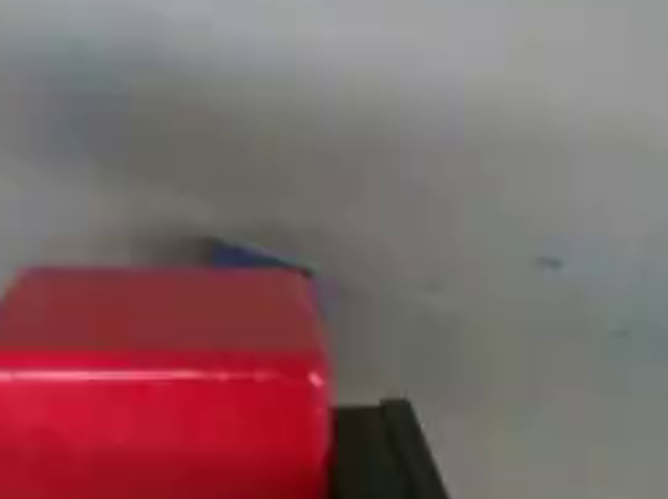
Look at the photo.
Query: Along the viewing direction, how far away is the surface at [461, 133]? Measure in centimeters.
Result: In camera coordinates, the surface at [461, 133] has a depth of 29.8 cm.
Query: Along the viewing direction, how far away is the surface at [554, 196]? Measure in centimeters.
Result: In camera coordinates, the surface at [554, 196] has a depth of 30.6 cm.
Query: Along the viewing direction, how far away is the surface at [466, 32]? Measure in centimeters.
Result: In camera coordinates, the surface at [466, 32] has a depth of 29.2 cm.
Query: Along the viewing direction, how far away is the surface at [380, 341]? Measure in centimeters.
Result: In camera coordinates, the surface at [380, 341] has a depth of 30.9 cm.
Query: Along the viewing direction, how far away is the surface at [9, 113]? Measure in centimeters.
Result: In camera coordinates, the surface at [9, 113] has a depth of 28.1 cm.
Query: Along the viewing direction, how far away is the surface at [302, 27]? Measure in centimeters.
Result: In camera coordinates, the surface at [302, 27] has a depth of 28.6 cm.
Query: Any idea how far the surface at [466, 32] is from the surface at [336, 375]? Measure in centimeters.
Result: The surface at [336, 375] lies at a distance from the surface at [466, 32] of about 10.9 cm.
